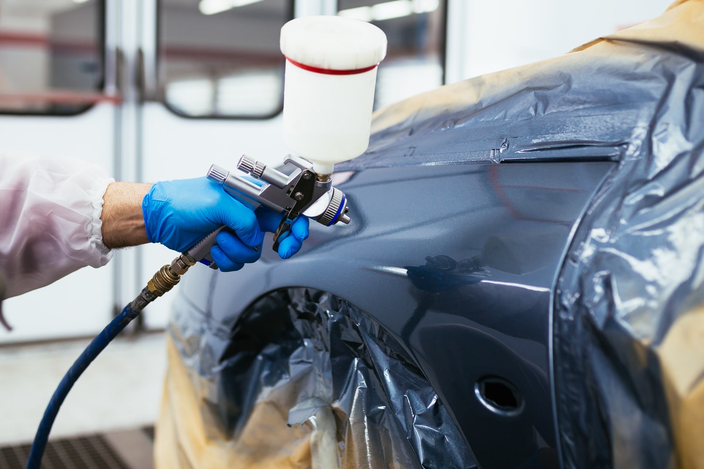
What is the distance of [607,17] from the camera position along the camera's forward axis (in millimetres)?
3955

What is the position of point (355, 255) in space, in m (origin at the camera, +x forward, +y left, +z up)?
(1.03, -0.01, -0.03)

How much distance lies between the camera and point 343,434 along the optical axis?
1.11 metres

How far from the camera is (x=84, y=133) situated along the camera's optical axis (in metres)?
3.31

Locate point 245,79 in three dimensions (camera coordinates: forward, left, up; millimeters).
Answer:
(8373, 1308, 1909)

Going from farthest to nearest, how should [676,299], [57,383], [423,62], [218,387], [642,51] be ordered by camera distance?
1. [423,62]
2. [57,383]
3. [218,387]
4. [642,51]
5. [676,299]

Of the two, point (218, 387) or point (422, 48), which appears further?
point (422, 48)

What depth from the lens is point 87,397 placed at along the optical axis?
2.77 m

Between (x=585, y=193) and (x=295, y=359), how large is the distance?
2.09 feet

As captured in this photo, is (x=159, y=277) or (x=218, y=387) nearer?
(x=159, y=277)

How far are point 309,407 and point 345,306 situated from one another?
0.20 m

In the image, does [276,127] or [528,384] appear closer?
[528,384]

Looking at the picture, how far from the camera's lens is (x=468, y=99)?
3.96 feet

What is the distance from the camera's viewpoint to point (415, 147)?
1178mm

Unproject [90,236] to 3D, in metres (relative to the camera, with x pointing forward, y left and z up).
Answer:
(1.30, 0.50, 0.00)

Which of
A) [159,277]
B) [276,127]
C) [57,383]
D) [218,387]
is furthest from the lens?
[276,127]

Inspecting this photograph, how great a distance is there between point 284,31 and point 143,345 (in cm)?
276

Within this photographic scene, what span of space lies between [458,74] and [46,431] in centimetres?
331

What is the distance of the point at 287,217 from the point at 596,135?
498 mm

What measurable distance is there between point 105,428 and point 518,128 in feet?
6.82

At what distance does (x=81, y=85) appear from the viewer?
3.49 meters

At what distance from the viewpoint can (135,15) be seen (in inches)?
130

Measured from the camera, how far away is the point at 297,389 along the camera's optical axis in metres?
1.24
